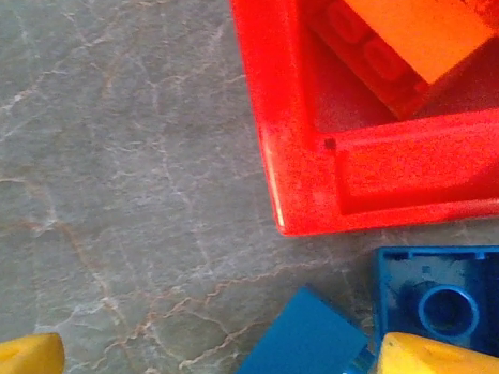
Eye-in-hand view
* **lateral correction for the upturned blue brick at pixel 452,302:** right
